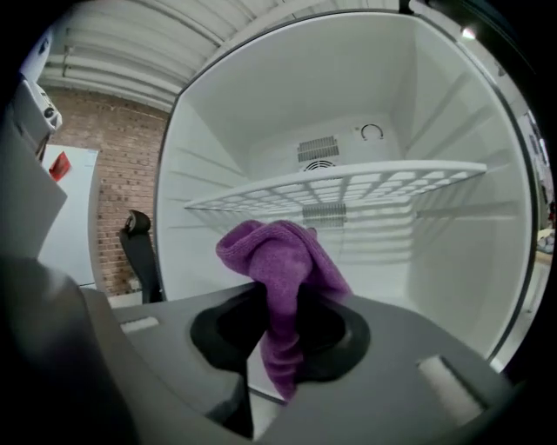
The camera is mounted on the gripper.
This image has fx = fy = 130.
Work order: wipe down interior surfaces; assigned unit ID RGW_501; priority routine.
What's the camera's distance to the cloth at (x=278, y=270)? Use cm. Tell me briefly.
About 9.1 centimetres.
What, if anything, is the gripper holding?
The gripper is holding a purple cloth.
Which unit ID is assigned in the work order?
RGW_501
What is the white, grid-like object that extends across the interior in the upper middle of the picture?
It is a shelf.
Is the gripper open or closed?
The gripper is closed on an item.
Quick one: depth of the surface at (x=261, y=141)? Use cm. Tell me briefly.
Depth: 30.5 centimetres.
